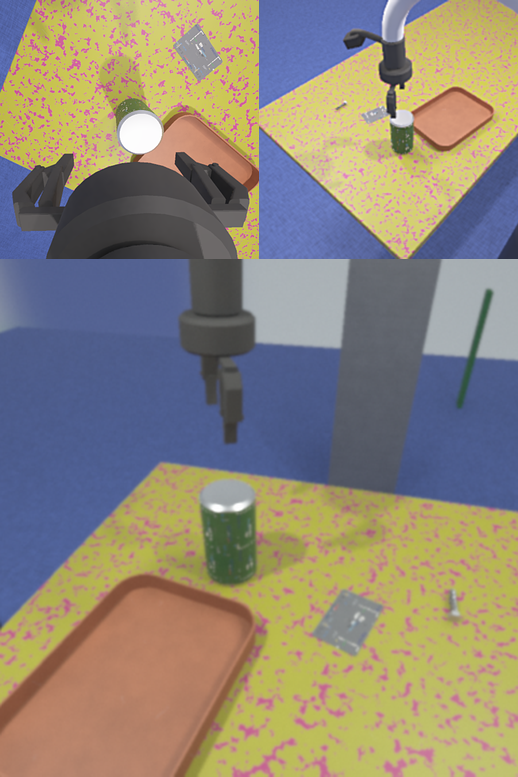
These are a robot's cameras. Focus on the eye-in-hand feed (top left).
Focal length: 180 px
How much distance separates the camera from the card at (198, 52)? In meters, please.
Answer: Close to 0.337 m.
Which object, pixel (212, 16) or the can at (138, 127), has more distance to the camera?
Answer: Pixel (212, 16) lies farther out.
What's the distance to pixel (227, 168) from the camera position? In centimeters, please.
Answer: 41.7 cm, roughly.
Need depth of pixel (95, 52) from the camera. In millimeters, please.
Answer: That's 320 mm.
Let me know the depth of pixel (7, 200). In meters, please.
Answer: The depth is 1.433 m.
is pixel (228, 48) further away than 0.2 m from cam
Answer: Yes.
